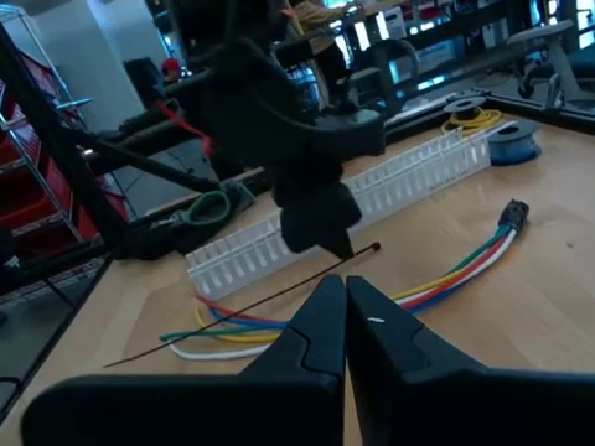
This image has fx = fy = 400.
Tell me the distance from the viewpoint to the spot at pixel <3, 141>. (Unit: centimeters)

188.6 cm

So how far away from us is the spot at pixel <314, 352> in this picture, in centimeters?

6.4 cm

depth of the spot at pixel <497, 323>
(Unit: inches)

12.0 in

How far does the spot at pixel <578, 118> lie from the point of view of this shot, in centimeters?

53.3 cm

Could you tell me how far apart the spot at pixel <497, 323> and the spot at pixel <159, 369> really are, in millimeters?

303 mm

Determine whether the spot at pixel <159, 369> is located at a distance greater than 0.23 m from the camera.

Yes

